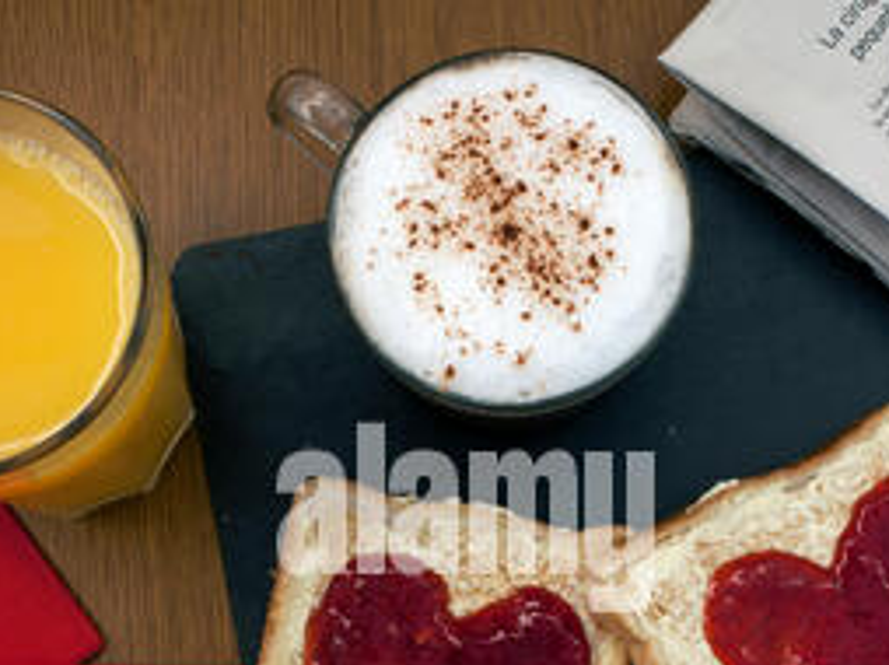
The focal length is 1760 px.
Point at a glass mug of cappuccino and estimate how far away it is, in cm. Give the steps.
Pixel: (502, 225)
Endpoints: (274, 89), (663, 327)
Span in the image = √((663 - 274)² + (327 - 89)²) = 456 px
True span ≈ 11.9 cm
Distance from the camera = focal length · true span / span in the image = 1760 · 11.9 / 456 = 45.9 cm
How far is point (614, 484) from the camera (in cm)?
52.8
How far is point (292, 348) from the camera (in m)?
0.53
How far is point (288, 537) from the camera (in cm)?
51.9
